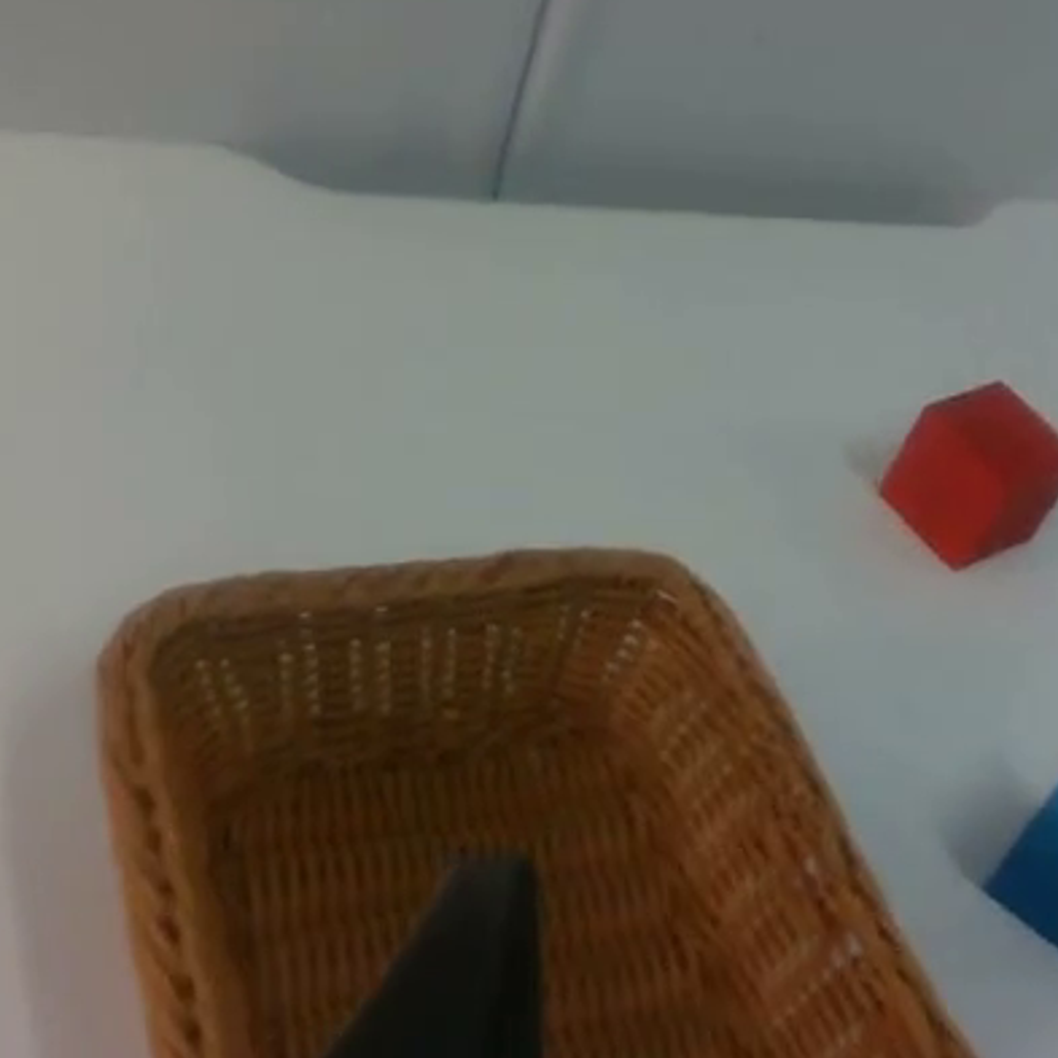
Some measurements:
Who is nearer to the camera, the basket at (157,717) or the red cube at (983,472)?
That's the basket.
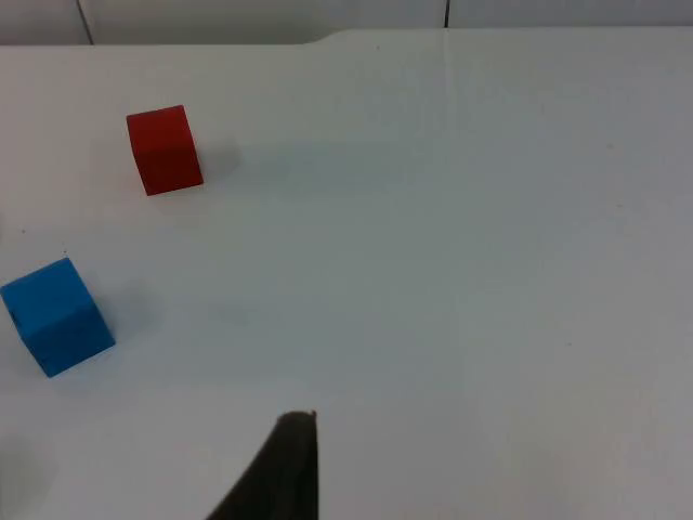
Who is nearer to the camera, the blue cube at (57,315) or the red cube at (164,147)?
That's the blue cube.
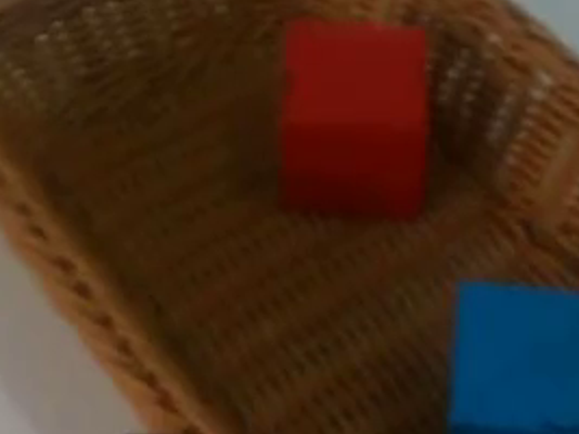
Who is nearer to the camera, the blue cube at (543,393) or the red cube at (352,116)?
That's the blue cube.
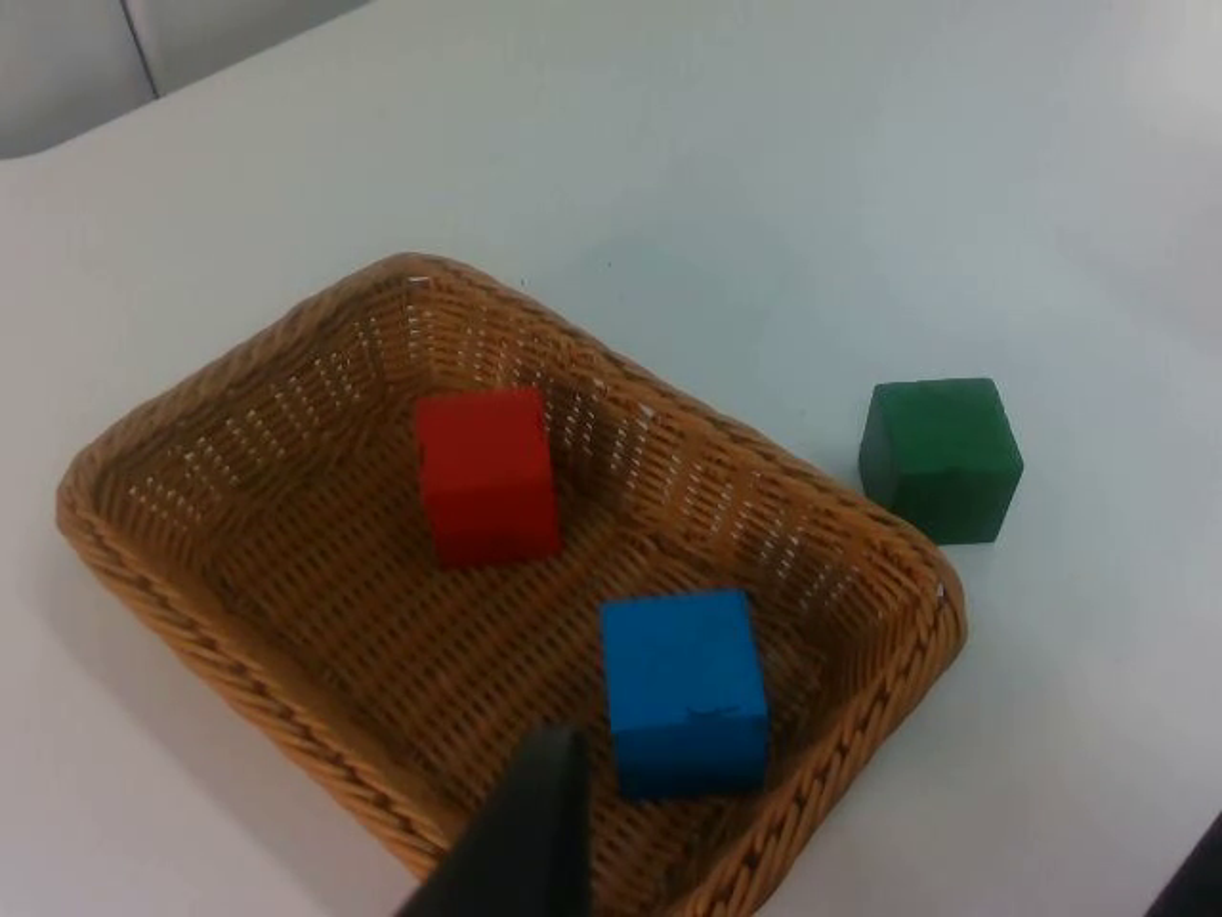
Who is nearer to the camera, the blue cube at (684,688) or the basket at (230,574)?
That's the blue cube.
